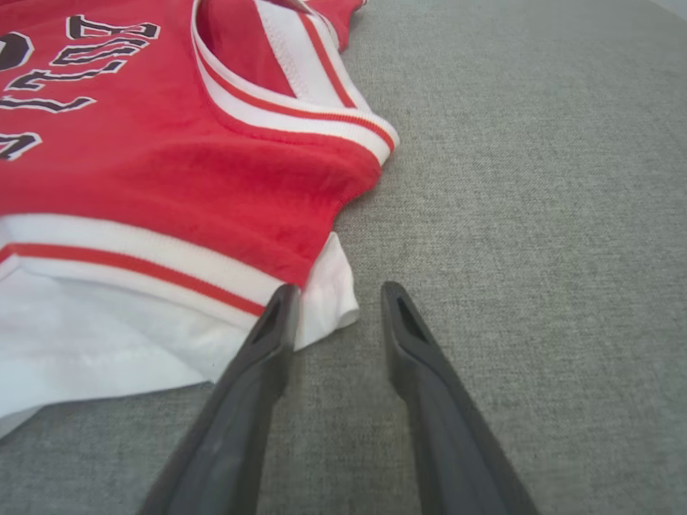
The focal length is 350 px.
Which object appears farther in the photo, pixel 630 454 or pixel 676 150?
pixel 676 150

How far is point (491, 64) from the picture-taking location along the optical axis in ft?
0.589

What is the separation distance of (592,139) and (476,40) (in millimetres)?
97

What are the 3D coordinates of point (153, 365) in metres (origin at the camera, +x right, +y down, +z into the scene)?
(-0.052, 0.029, 0.096)

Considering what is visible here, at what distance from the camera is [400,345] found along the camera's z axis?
7.7 cm

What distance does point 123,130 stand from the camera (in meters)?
0.144

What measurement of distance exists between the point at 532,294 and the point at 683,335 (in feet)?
0.150

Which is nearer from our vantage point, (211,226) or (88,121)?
(211,226)

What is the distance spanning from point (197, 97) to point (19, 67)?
11.9 cm

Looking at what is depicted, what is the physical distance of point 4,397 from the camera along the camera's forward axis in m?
0.083

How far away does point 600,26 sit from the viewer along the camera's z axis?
0.217m

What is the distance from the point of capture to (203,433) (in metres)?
0.064

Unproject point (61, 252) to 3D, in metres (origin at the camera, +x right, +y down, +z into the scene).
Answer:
(-0.085, -0.001, 0.106)

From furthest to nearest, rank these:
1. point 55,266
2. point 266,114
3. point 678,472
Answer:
point 266,114
point 55,266
point 678,472

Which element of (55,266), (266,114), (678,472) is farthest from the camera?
(266,114)

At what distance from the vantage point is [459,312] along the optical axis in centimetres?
10.6

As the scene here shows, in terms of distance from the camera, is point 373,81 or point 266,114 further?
point 373,81

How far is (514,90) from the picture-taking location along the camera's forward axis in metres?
0.165

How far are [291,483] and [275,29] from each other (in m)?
0.145

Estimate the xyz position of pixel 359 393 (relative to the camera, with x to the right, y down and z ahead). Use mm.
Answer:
(4, 37, 94)

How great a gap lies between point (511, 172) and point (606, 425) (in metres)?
0.089

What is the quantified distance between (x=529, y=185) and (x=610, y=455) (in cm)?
8.9

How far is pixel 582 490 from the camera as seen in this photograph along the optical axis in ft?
0.272
